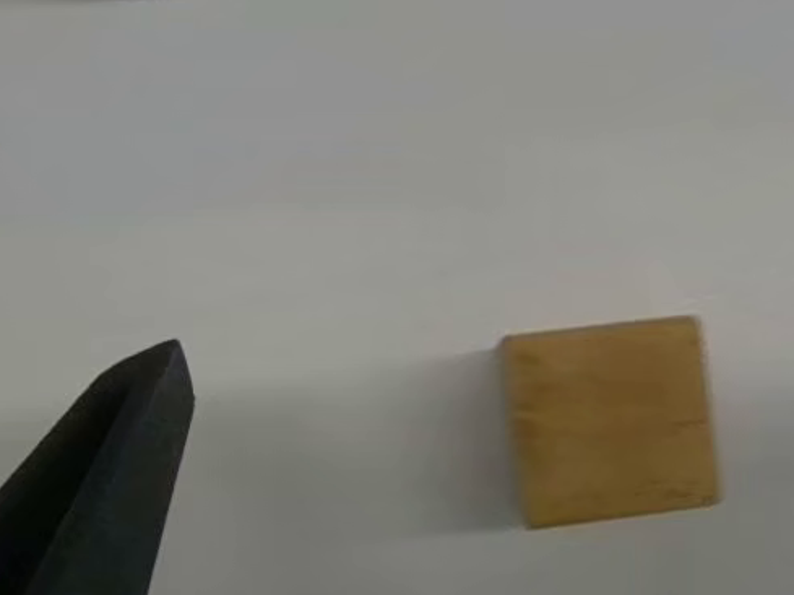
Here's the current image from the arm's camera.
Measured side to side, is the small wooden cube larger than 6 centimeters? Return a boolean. False
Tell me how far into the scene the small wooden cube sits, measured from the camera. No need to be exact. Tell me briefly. Around 15 centimeters.
